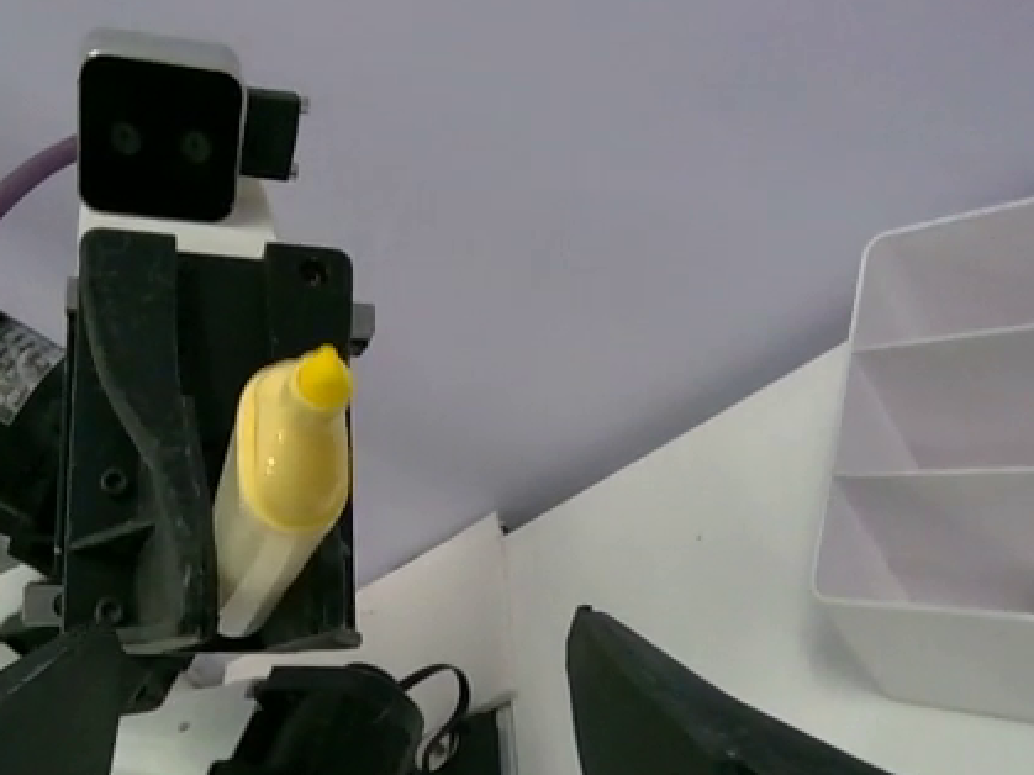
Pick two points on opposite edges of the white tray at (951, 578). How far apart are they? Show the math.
Real size ~ 19.4 cm
Edge pixels: (973, 213), (980, 711)
Size in pixels = sqrt((980 - 973)**2 + (711 - 213)**2) = 498 px
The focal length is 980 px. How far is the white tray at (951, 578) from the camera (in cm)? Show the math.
Depth = focal length * real size / size in pixels = 980 * 19.4 / 498 = 38.2 cm
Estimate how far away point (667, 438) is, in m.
0.665
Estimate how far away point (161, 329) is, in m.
0.213
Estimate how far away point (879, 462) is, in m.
0.404
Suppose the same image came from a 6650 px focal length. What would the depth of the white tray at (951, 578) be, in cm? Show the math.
Depth = focal length * real size / size in pixels = 6650 * 19.4 / 498 = 259.1 cm
